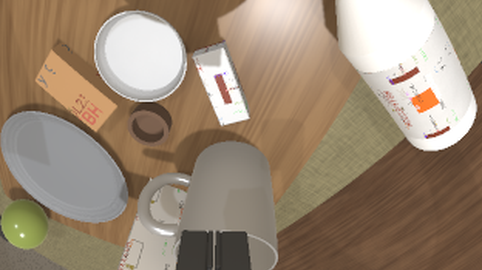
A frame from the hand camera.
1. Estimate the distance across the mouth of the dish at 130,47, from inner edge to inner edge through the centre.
67 mm
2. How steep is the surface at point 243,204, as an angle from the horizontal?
89 degrees
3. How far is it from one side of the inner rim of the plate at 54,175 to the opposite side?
156 mm
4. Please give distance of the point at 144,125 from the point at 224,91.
81 mm
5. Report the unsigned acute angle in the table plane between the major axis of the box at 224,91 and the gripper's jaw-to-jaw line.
69 degrees
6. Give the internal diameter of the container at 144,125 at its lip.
27 mm
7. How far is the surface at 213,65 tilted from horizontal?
0 degrees
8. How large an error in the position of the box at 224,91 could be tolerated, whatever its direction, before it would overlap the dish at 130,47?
4 mm
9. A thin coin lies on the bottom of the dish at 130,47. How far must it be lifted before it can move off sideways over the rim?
10 mm
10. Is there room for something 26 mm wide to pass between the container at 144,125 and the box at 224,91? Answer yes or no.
yes
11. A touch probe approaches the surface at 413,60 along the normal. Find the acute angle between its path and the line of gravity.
6 degrees
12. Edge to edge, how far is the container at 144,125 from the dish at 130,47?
7 mm
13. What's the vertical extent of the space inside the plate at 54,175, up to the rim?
9 mm
